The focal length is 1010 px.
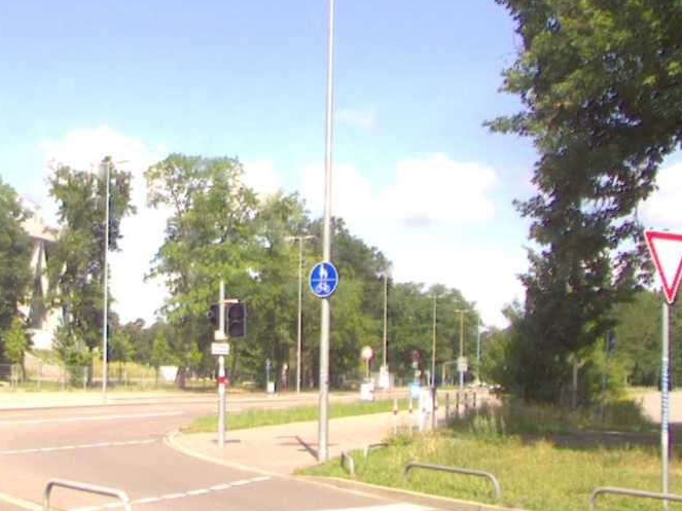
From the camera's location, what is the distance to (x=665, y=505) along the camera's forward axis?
12.7 meters

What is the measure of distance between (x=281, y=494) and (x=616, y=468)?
6948mm

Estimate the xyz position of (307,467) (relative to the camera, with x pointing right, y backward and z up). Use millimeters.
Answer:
(-581, -17318, -3469)

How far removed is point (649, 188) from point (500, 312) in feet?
63.4

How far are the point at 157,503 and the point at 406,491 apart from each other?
11.2 feet

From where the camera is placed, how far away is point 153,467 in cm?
1651

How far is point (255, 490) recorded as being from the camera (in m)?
13.6

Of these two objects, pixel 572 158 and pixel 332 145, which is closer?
pixel 332 145

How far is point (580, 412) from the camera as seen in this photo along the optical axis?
33092 mm

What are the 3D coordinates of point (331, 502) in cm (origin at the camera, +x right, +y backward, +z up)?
(-12, -1285, -299)

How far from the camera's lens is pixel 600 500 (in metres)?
12.4

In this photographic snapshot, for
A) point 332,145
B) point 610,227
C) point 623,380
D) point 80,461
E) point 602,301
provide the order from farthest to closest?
point 623,380 → point 602,301 → point 610,227 → point 332,145 → point 80,461

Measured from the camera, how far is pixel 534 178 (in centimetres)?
1972

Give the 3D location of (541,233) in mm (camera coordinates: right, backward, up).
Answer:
(3442, -19493, 309)

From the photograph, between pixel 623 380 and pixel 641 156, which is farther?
pixel 623 380

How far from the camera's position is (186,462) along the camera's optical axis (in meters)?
17.9

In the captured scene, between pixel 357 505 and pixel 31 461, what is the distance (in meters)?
6.76

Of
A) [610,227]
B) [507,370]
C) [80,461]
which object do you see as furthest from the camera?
[507,370]

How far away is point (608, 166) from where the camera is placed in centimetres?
1863

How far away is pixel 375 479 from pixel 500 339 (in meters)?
23.0

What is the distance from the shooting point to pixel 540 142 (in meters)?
19.1

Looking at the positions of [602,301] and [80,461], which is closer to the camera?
[80,461]

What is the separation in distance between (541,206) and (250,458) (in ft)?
22.6
